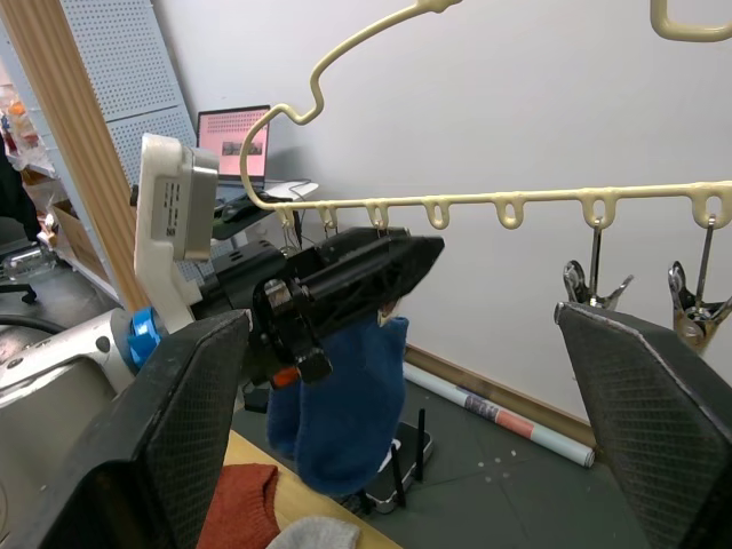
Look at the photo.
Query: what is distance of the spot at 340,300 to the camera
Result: Roughly 19.0 centimeters.
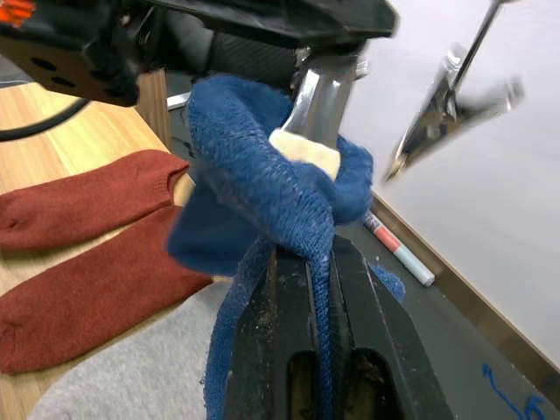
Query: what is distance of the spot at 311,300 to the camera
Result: Roughly 6.6 centimeters.
